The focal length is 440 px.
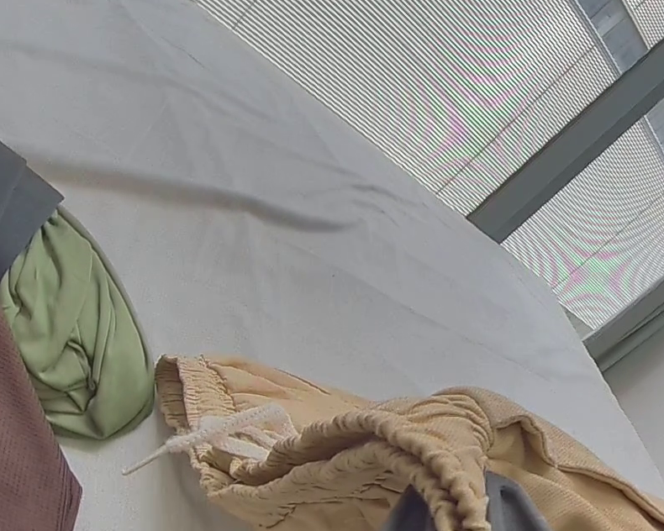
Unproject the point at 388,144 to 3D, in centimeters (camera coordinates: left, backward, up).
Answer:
(-16.8, -133.2, 38.2)

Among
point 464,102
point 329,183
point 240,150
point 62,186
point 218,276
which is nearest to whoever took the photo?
point 62,186

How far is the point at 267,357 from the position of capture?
1.320 ft

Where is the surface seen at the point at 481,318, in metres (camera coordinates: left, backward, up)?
(-0.292, -0.825, -0.108)

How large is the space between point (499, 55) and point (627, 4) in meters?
0.507

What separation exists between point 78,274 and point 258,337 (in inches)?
6.80

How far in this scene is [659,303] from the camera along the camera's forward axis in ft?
5.427

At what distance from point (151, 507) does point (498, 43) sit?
4.418 ft

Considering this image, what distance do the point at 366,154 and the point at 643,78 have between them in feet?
3.398

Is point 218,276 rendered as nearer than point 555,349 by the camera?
Yes

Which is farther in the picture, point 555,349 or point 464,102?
point 464,102

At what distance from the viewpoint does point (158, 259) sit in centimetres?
39.2

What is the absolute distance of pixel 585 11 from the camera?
1082mm

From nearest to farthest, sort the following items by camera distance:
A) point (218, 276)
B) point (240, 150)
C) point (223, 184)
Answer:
point (218, 276), point (223, 184), point (240, 150)

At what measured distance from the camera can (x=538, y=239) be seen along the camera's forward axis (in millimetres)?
1564

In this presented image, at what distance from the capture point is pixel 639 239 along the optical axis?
5.212 ft

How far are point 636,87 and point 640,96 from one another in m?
0.041

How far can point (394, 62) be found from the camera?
1159mm

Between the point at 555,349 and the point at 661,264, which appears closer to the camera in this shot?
the point at 555,349

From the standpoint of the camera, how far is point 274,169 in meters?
0.658

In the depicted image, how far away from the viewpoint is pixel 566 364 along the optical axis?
1021 millimetres

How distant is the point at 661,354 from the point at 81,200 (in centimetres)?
225.5

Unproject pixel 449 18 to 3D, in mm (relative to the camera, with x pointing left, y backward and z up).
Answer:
(-298, -1085, 698)
